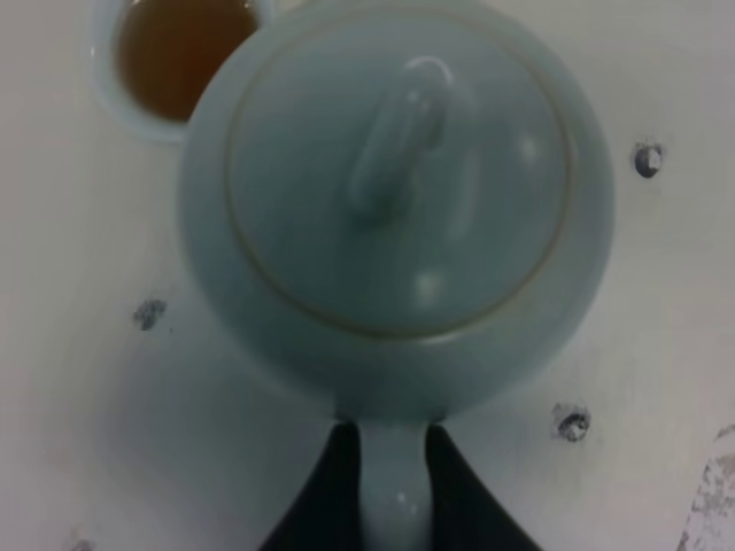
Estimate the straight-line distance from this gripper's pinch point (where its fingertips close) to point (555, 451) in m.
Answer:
0.116

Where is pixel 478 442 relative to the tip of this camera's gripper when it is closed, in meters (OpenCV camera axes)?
(0.030, 0.022, 0.102)

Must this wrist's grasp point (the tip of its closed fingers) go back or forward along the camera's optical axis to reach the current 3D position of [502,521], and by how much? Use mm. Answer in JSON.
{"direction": "back", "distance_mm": 32}

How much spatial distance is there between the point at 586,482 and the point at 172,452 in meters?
0.136

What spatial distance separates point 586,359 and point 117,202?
0.542ft

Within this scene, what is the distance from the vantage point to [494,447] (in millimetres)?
225

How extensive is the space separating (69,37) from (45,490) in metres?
0.157

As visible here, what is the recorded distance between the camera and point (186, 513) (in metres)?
0.235

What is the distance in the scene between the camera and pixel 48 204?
243 mm

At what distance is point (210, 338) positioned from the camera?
0.236 metres

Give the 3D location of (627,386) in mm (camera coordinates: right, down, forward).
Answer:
(80, 33, 221)

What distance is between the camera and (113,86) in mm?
207

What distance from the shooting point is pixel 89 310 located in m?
0.241

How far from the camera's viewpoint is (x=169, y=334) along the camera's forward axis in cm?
23.8

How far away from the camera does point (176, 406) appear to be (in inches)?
9.31

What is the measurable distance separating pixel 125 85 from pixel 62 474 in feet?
0.433

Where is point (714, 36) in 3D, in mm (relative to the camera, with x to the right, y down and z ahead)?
(107, -77, 221)

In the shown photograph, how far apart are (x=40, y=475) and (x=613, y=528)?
0.625ft

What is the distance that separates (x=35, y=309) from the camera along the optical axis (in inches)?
9.56

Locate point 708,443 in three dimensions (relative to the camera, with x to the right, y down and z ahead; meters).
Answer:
(0.104, 0.051, 0.218)

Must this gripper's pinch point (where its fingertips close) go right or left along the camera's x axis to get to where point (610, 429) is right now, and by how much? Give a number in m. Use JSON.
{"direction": "right", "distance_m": 0.071}
